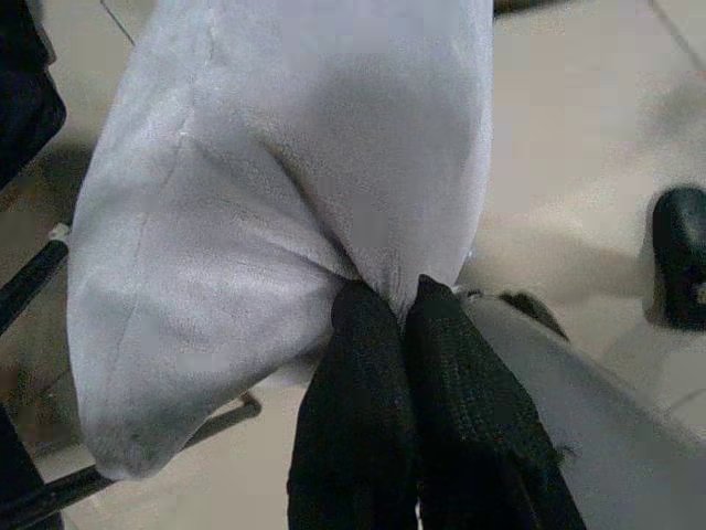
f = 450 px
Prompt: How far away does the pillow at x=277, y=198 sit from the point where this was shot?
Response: around 9.1 cm

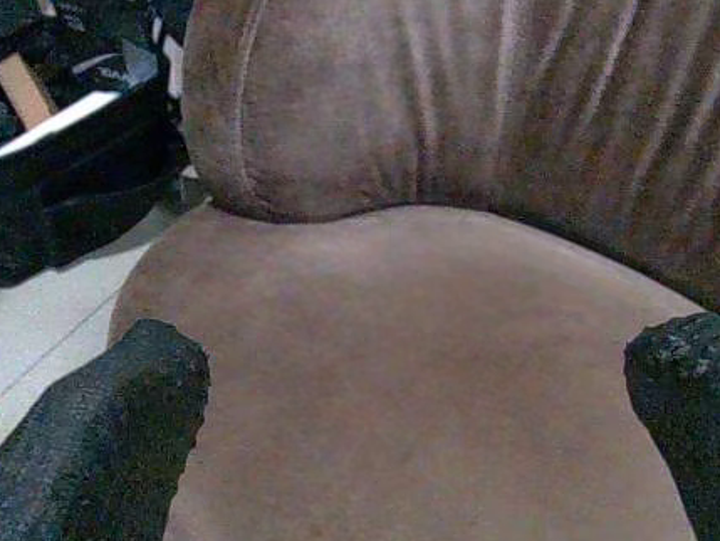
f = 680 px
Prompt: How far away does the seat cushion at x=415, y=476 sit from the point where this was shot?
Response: around 44.2 cm

